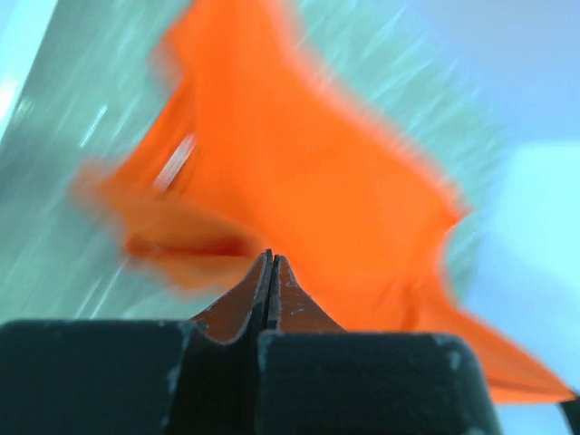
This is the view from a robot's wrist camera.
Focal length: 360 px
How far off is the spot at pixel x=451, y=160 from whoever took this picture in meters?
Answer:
0.677 meters
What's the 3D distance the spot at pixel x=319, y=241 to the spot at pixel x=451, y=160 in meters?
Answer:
0.367 meters
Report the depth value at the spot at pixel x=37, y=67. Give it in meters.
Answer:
0.265 meters
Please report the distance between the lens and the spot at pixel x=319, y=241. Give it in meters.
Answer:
0.476 meters
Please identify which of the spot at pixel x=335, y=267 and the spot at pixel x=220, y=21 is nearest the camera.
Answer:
The spot at pixel x=220, y=21
